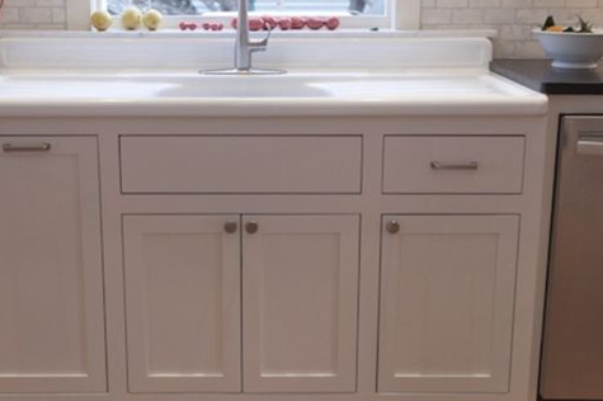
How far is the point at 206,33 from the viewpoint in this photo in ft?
8.55

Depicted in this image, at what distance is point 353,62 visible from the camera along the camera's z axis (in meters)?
2.65

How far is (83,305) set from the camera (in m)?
2.12

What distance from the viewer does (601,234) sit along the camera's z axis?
7.10 ft

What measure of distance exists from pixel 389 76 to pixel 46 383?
1323 millimetres

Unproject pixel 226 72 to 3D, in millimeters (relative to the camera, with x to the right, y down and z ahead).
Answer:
(-222, -378, 2486)

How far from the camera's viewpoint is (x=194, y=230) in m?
2.07

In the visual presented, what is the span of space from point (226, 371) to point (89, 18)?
3.94 feet

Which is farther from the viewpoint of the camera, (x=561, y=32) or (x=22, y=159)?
(x=561, y=32)

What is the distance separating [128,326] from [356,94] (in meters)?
0.83

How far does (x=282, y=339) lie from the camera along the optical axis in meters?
2.17

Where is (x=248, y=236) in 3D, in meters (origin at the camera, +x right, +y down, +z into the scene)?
(-0.13, 0.09, 2.08)

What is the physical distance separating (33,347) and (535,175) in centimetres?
133

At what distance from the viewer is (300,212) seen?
2073mm

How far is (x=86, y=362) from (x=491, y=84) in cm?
134

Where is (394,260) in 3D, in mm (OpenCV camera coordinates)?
(230, 150, 2123)

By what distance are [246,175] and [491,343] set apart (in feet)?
2.52

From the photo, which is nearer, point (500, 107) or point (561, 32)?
point (500, 107)

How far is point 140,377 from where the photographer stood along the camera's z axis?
2184 millimetres

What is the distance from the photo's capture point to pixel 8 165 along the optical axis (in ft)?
6.58
